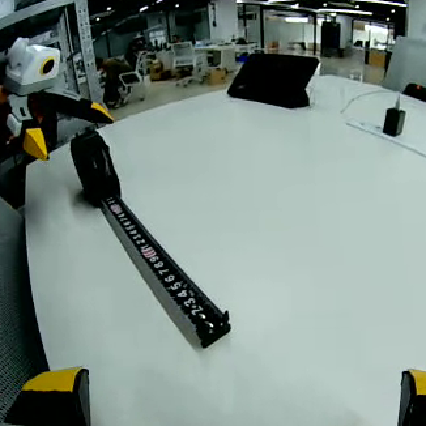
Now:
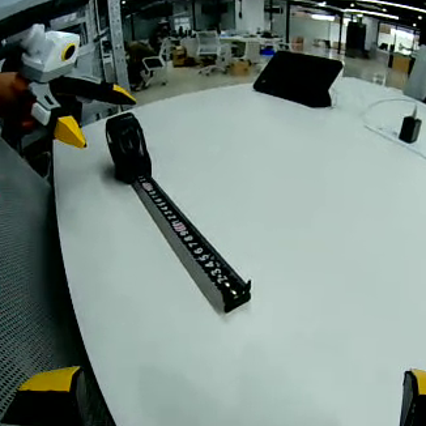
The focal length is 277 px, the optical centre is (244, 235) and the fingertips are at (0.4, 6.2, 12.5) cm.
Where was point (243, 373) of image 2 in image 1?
[228, 400]
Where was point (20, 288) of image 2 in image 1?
out of view
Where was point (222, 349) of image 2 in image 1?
[203, 382]
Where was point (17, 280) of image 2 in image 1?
out of view
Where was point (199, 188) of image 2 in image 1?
[171, 204]
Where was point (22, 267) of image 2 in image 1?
out of view
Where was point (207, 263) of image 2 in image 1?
[179, 292]
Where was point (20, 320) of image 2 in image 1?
out of view
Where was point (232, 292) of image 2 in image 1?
[209, 325]
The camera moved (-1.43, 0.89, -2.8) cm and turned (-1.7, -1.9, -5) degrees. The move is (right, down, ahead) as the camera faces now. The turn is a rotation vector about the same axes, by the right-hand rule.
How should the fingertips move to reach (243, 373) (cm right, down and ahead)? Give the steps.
Match in image 1: (228, 400)
Lens distortion: too large to triangulate
Depth by eye ≈ 17.9 cm
Right of the camera ≈ -0.1 cm
Down from the camera ≈ 9.7 cm
Offset = (right, down, depth) − fingertips = (-0.1, 9.7, 17.9) − (0.4, 6.2, 12.5) = (-0.5, 3.5, 5.4) cm
Would the fingertips close on that exact spot? no
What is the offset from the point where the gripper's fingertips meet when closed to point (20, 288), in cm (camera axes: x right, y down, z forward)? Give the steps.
Match in image 1: out of view, so can't triangulate
Depth by eye ≈ 19.8 cm
Right of the camera ≈ -21.5 cm
Down from the camera ≈ 5.0 cm
Offset = (right, down, depth) − fingertips = (-21.5, 5.0, 19.8) − (0.4, 6.2, 12.5) = (-21.9, -1.2, 7.3) cm
Would the fingertips close on that exact spot? no
